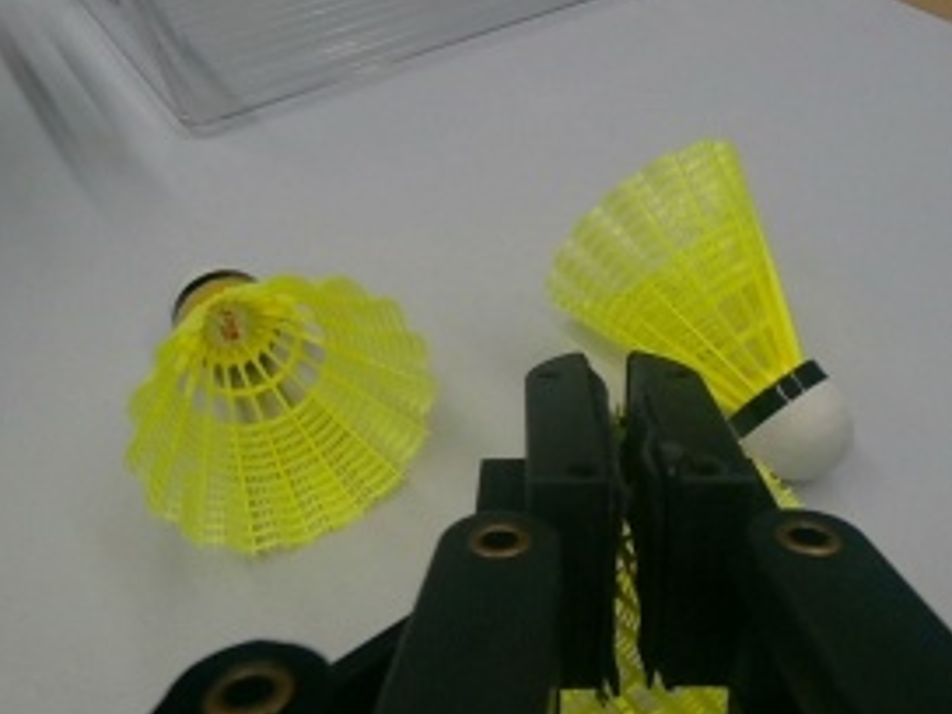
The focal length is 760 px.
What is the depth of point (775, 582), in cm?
6.6
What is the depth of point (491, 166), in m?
0.28
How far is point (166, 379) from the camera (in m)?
0.16
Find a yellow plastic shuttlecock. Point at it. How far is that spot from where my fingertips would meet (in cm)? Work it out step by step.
Where the fingertips would meet: pixel (601, 411), depth ≈ 11.2 cm
Yellow plastic shuttlecock: pixel (281, 400), depth ≈ 19.8 cm
Ahead = object depth - fingertip depth = 19.8 - 11.2 = 8.6 cm
Right of the fingertips ≈ -7.6 cm
Down from the fingertips ≈ 0.2 cm
Straight-line distance = sqrt(ahead^2 + right^2 + down^2) = sqrt(8.6^2 + (-7.6)^2 + 0.2^2) = 11.5 cm
